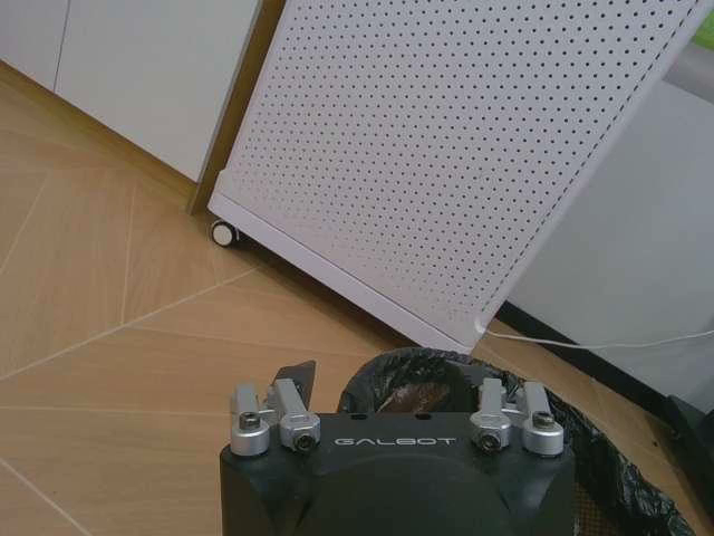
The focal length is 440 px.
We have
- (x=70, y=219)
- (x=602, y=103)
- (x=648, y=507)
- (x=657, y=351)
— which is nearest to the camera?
(x=648, y=507)

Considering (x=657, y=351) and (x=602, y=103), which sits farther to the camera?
(x=657, y=351)

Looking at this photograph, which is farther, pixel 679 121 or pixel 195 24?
pixel 679 121

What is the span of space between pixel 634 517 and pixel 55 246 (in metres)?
0.746

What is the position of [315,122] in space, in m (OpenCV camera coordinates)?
(-0.072, -0.256, 0.739)

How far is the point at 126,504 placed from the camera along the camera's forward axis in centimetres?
39.0

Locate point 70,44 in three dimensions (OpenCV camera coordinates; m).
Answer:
(-0.588, -0.472, 0.893)

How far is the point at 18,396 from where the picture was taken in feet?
1.406

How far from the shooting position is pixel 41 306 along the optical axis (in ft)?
1.763

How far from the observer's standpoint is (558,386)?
3.415 ft

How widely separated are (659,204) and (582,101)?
0.610m

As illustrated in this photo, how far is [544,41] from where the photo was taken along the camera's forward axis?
23.77 inches

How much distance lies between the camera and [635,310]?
3.680ft

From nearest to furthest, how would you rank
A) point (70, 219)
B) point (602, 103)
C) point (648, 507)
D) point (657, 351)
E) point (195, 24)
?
point (648, 507)
point (602, 103)
point (70, 219)
point (195, 24)
point (657, 351)

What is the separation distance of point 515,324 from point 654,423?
0.412 metres

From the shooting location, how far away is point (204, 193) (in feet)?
2.949

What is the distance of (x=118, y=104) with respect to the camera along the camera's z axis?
893mm

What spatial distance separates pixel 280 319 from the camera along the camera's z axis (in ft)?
2.441

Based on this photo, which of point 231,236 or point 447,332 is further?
point 231,236

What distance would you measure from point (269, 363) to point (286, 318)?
0.418 ft

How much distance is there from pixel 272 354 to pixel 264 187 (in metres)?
0.313

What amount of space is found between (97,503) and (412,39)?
691 mm

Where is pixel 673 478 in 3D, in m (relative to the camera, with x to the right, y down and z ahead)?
(0.660, 0.426, 0.913)
